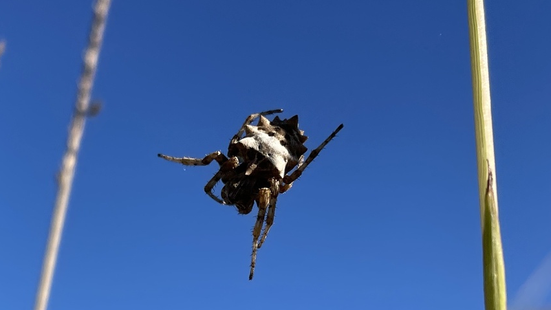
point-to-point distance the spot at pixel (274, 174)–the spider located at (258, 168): 2 mm
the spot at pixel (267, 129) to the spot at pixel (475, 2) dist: 48 mm
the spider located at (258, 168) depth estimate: 104 mm
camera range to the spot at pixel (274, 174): 104 mm
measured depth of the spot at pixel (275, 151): 105 mm
